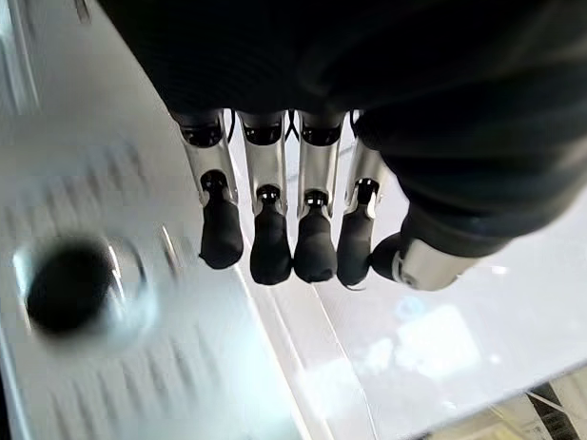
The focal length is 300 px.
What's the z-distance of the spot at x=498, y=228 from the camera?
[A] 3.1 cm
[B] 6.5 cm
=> [B]
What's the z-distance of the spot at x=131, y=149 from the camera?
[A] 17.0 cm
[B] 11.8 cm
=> [A]
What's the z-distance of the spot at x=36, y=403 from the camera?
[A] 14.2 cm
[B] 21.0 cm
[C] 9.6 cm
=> [A]
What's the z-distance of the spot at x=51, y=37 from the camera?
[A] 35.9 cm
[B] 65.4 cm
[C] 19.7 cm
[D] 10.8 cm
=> [C]
